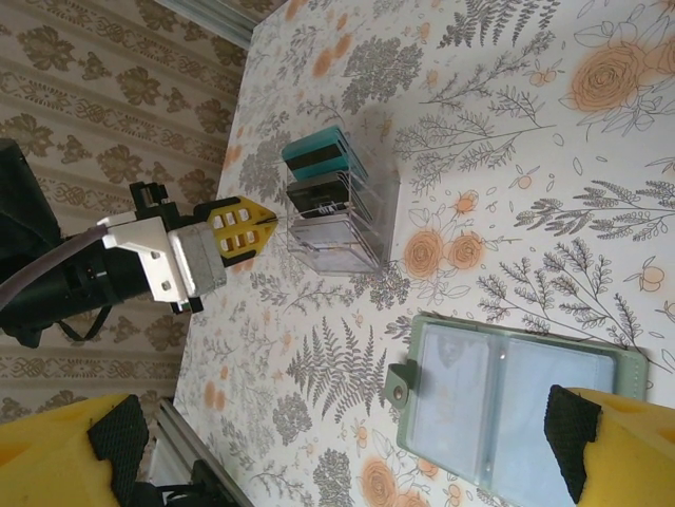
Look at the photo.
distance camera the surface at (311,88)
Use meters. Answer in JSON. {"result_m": 0.548}
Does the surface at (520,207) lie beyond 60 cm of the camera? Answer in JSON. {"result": false}
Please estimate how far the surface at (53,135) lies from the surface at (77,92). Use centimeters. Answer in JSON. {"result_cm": 8.1}
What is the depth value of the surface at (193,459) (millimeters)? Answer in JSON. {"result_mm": 608}
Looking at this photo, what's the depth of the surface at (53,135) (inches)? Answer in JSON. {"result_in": 25.4}
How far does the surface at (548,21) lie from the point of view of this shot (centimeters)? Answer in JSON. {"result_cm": 29.4}
